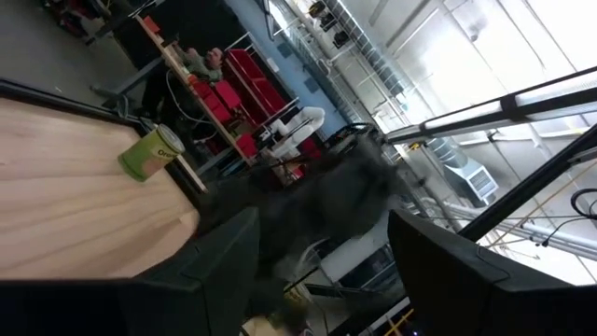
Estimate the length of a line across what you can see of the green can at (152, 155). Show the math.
True size ≈ 6.5 cm
Edges: (140, 139), (161, 167)
Size in pixels = sqrt((161 - 140)^2 + (167 - 139)^2) = 35 px
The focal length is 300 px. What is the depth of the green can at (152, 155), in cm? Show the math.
Distance from the camera = focal length * true size / size in pixels = 300 * 6.5 / 35 = 55.7 cm
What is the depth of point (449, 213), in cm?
411.7
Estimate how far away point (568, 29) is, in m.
2.033
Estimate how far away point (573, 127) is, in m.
2.357
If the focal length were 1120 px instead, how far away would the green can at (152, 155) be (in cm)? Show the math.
Distance from the camera = focal length * true size / size in pixels = 1120 * 6.5 / 35 = 208.0 cm
